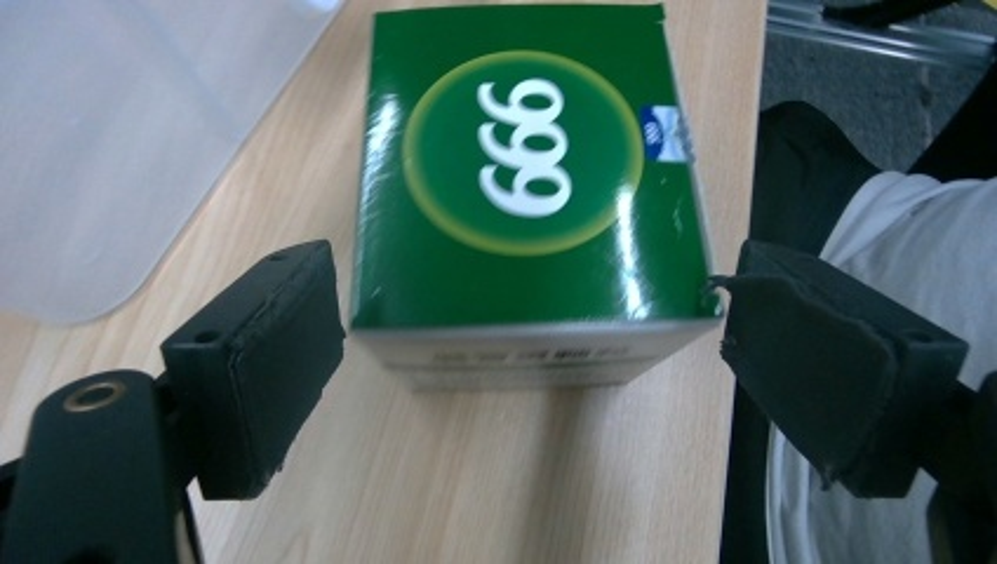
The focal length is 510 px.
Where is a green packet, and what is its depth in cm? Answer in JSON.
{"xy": [530, 269], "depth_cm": 11.4}
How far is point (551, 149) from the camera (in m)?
0.123
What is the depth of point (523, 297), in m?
0.111
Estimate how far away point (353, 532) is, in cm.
15.7
